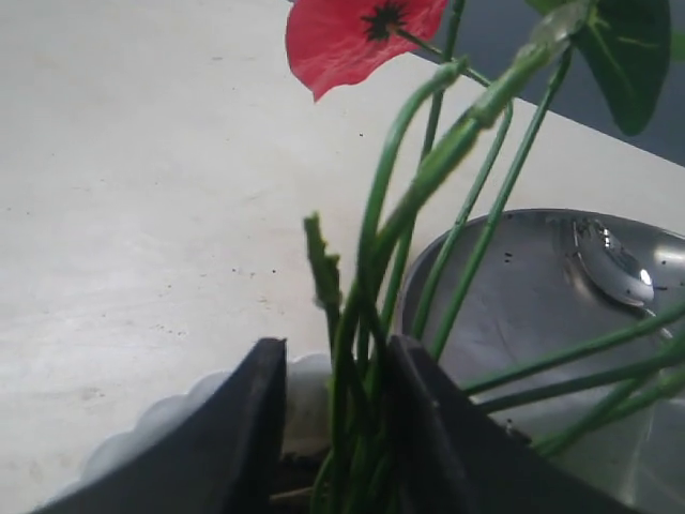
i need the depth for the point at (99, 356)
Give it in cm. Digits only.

23.3

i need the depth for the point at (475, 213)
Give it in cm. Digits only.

35.8

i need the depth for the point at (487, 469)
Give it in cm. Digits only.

6.9

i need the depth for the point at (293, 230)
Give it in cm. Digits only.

31.9

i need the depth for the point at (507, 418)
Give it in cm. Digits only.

23.1

